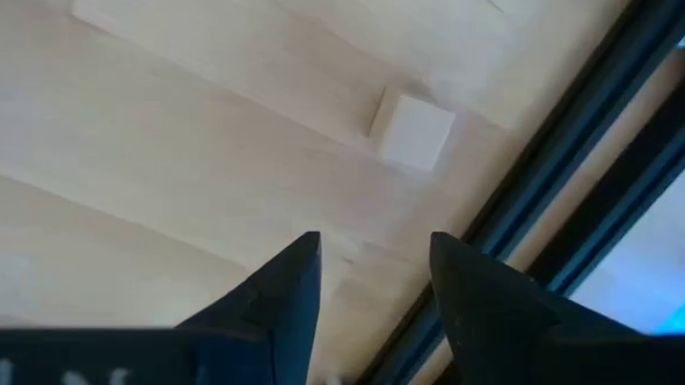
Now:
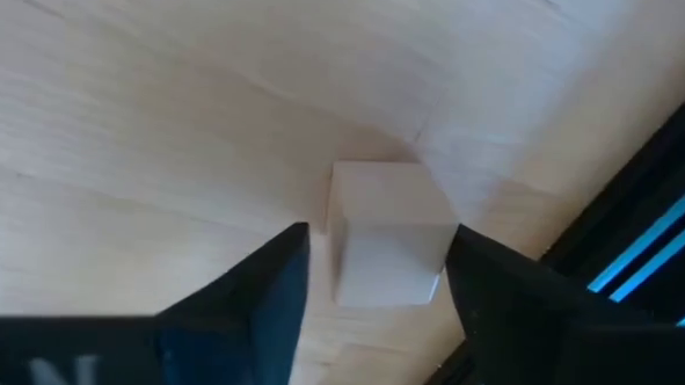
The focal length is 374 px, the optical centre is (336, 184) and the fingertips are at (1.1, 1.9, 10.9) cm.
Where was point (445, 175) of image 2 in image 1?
[439, 105]
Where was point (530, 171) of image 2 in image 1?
[488, 108]
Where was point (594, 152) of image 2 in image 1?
[526, 100]
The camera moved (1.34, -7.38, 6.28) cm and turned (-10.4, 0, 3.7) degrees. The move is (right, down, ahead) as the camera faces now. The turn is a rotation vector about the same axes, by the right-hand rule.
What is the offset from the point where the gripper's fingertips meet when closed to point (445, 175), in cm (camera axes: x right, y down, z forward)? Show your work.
Same point in image 1: (439, 105)
Lens distortion: small
Without the rotation = (439, 105) rotated by (10.4, 0, -3.7) degrees = (437, 23)
Shift in y = 23 - 175 = -152 px
Pixels from centre = 23 - 184 = -161 px
Depth = (focal length · move down - pixels from centre · move ahead) / shift = (374 · (-7.38) - (-161) · 6.28) / (-152) = (-2760.12 - (-1011.08)) / (-152) = -1749.04 / (-152) = 11.5 cm
Right of the camera = (x - centre x) · depth / focal length = (445 - 336) · 11.5 / 374 = 3.4 cm
Down from the camera = (y - centre y) · depth / focal length = (175 - 184) · 11.5 / 374 = -0.3 cm
Offset = (right, down, depth) - fingertips = (3.4, -0.3, 11.5) - (1.1, 1.9, 10.9) = (2.3, -2.2, 0.6) cm
If I closed now, would that point be between the fingertips? maybe
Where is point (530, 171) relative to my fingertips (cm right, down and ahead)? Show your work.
Same point in image 1: (488, 108)
Lens distortion: small
Without the rotation = (488, 108) rotated by (10.4, 0, -3.7) degrees = (489, 23)
Shift in y = 23 - 171 = -148 px
Pixels from centre = 23 - 184 = -161 px
Depth = (focal length · move down - pixels from centre · move ahead) / shift = (374 · (-7.38) - (-161) · 6.28) / (-148) = (-2760.12 - (-1011.08)) / (-148) = -1749.04 / (-148) = 11.8 cm
Right of the camera = (x - centre x) · depth / focal length = (530 - 336) · 11.8 / 374 = 6.1 cm
Down from the camera = (y - centre y) · depth / focal length = (171 - 184) · 11.8 / 374 = -0.4 cm
Offset = (right, down, depth) - fingertips = (6.1, -0.4, 11.8) - (1.1, 1.9, 10.9) = (5.0, -2.3, 0.9) cm
If I closed now, would that point be between the fingertips? no
